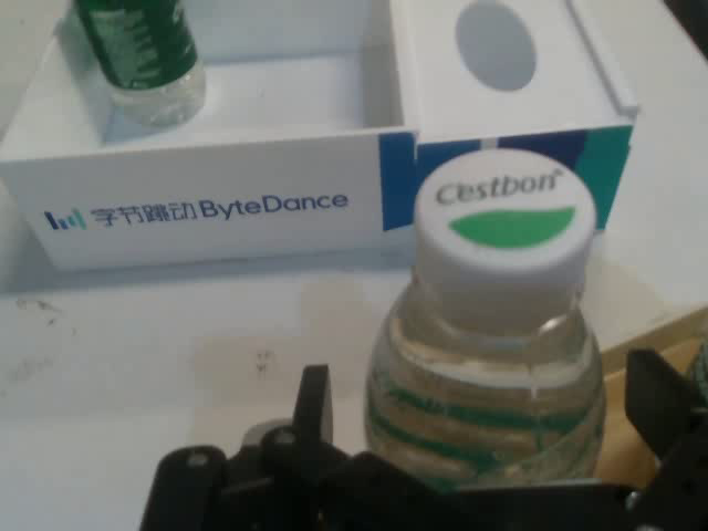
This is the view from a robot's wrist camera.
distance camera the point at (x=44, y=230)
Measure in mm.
346 millimeters.
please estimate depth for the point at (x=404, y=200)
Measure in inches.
13.4 inches.
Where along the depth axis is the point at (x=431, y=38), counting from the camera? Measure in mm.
365 millimeters.
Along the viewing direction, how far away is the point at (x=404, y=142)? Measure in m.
0.312 meters.
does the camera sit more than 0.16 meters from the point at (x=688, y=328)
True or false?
True.
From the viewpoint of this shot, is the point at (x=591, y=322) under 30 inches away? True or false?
True.
